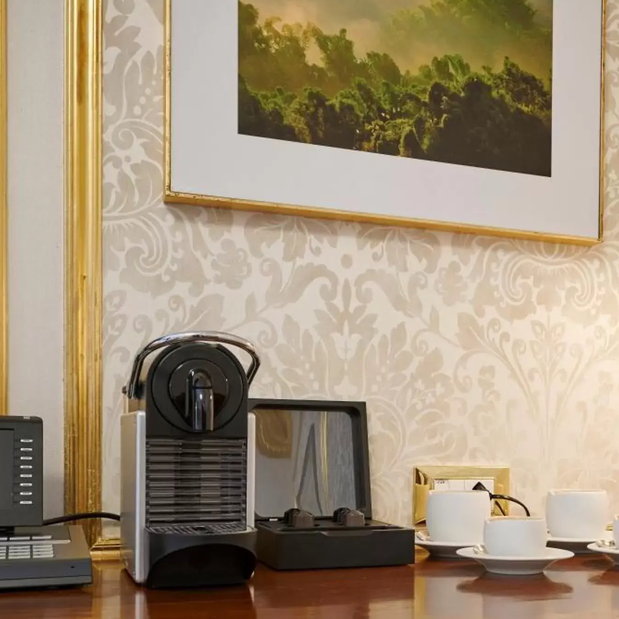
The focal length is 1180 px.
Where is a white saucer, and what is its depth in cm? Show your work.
Location: (514, 561)
Opposite edges: (457, 554), (570, 556)
Size in the image = sqrt((570 - 457)^2 + (556 - 554)^2) = 113 px
Real size ≈ 12.5 cm
Depth = focal length * real size / size in the image = 1180 * 12.5 / 113 = 130.5 cm
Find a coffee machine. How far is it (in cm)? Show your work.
Location: (189, 461)
Opposite edges: (187, 586), (195, 331)
Size in the image = sqrt((195 - 187)^2 + (586 - 331)^2) = 255 px
Real size ≈ 25.8 cm
Depth = focal length * real size / size in the image = 1180 * 25.8 / 255 = 119.4 cm
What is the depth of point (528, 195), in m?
1.643
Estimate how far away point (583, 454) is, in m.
1.689
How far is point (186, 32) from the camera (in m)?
1.450
